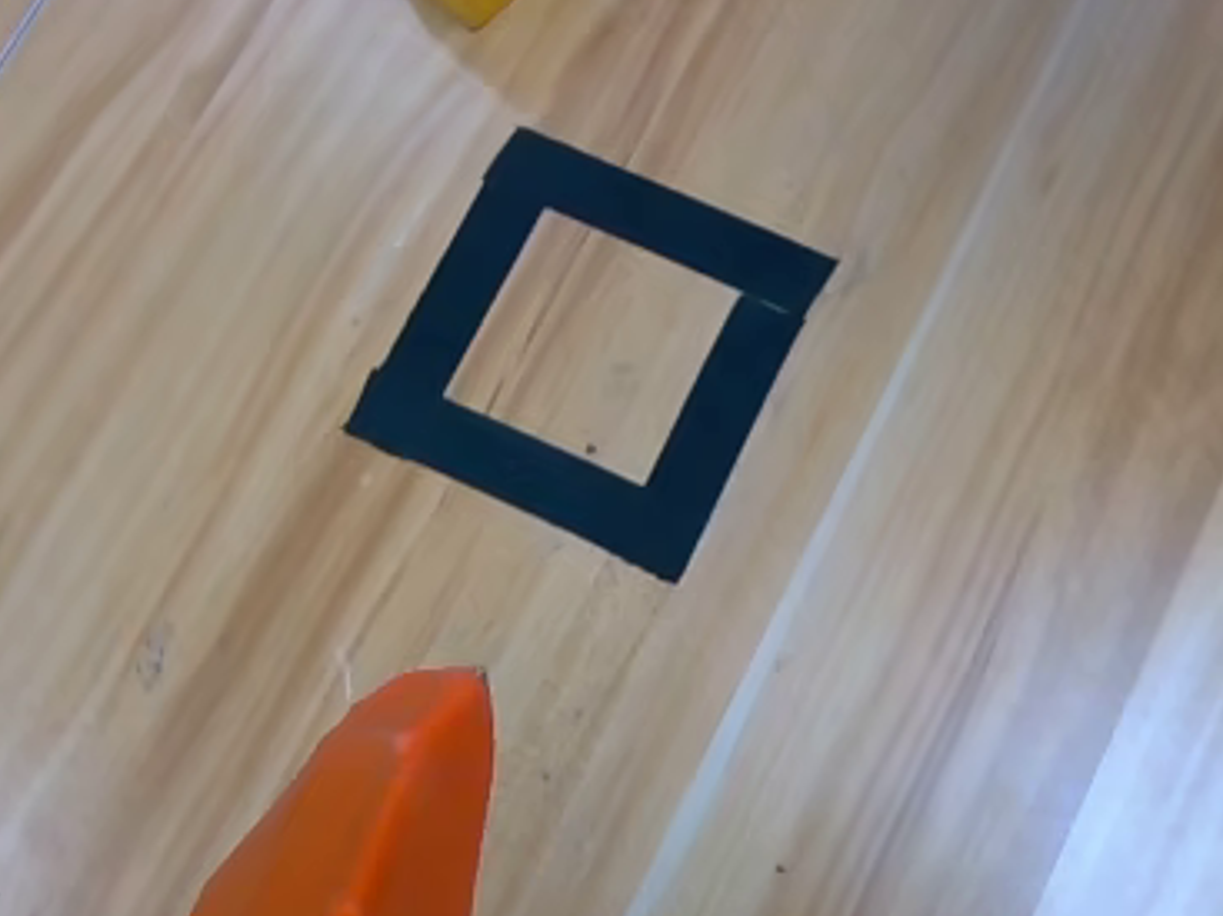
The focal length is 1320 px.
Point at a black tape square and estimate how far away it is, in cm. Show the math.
Pixel: (651, 521)
Edge pixels: (511, 506), (665, 192)
Size in the image = √((665 - 511)² + (506 - 192)²) = 350 px
True size ≈ 10.0 cm
Depth = focal length × true size / size in the image = 1320 × 10.0 / 350 = 37.7 cm
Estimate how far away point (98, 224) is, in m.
0.374
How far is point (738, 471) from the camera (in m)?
0.352
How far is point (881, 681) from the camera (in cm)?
33.8
